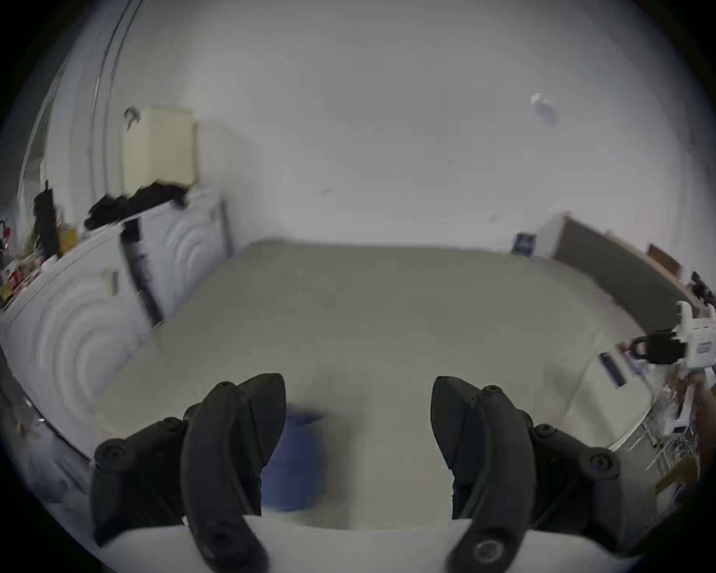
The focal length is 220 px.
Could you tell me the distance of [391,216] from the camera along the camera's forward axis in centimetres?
114.9

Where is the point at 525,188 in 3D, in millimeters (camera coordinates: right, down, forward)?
(1026, -605, 1005)

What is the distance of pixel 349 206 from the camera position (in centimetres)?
112.9

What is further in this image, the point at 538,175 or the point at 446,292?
the point at 538,175

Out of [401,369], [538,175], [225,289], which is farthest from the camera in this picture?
[538,175]

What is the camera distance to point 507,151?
35.80 inches

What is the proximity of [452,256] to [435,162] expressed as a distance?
0.513 meters

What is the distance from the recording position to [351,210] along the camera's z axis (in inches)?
44.88

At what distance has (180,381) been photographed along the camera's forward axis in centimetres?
38.8

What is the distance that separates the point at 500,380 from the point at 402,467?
1.018 ft

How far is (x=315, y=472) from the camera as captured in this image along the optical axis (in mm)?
273

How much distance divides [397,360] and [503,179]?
1211 mm

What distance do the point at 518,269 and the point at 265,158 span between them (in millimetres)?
1487

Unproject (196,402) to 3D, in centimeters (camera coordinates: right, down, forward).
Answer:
(-35.8, 25.7, 35.3)

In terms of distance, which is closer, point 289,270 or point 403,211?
point 289,270

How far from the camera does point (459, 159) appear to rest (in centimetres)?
97.1

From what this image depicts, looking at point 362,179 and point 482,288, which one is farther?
point 362,179

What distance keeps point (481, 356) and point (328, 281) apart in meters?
0.582

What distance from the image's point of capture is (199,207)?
840 mm

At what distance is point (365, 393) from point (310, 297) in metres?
0.394

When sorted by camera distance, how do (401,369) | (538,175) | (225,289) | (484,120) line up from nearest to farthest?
(401,369) → (225,289) → (484,120) → (538,175)

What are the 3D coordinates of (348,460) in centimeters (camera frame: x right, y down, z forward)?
(-1.7, 29.5, 29.6)

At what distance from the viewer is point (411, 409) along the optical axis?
0.383 m
